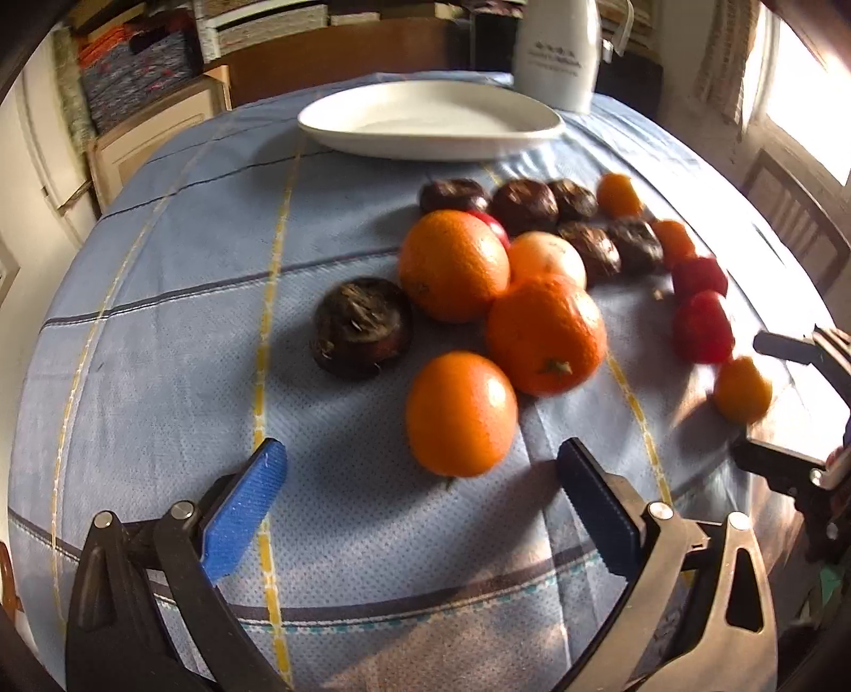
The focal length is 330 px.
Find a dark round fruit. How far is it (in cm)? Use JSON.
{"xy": [362, 328], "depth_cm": 11.6}
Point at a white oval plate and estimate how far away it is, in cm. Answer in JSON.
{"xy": [431, 120], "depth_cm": 29.2}
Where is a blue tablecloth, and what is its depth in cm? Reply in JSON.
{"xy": [160, 330], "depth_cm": 14.7}
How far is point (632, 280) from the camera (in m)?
0.17
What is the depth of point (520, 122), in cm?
28.2
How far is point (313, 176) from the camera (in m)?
0.23
